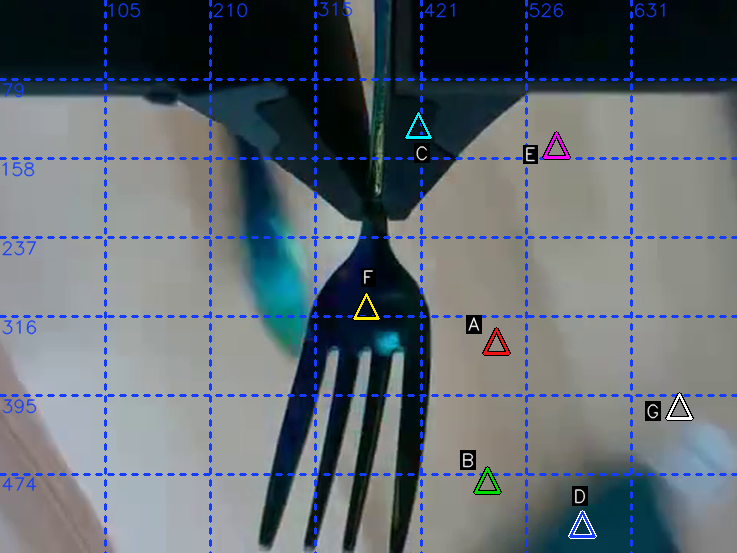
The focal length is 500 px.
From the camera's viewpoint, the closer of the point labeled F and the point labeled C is the point labeled C.
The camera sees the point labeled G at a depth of 33 cm.
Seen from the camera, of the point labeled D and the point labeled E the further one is the point labeled D.
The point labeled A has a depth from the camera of 27 cm.
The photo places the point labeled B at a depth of 29 cm.
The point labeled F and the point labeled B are 23 cm apart.
